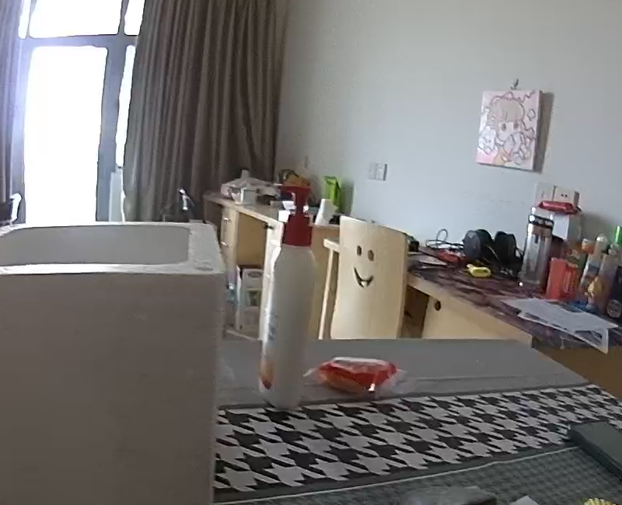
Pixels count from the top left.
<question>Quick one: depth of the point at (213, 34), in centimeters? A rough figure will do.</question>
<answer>Seen from the camera, the point at (213, 34) lies at a depth of 361 centimeters.</answer>
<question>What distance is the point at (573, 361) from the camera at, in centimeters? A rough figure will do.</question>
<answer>The range from the camera to the point at (573, 361) is 82 centimeters.</answer>
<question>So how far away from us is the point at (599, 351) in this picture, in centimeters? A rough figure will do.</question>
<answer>The point at (599, 351) lies at roughly 86 centimeters from the camera.</answer>
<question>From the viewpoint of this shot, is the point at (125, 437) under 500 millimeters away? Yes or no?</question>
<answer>Yes.</answer>
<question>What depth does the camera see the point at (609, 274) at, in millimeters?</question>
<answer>Seen from the camera, the point at (609, 274) lies at a depth of 1156 millimeters.</answer>
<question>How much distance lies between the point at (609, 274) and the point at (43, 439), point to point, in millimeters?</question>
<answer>The distance separating the point at (609, 274) and the point at (43, 439) is roughly 1358 millimeters.</answer>
